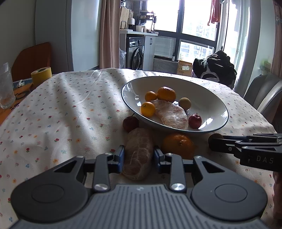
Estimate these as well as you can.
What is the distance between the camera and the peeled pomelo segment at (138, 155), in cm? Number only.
12.6
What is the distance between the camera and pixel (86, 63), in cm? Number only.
91.6
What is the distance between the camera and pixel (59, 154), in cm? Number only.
14.9
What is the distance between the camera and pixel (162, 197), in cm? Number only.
5.1
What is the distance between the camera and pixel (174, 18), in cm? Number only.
201.5
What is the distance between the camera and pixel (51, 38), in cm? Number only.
69.7
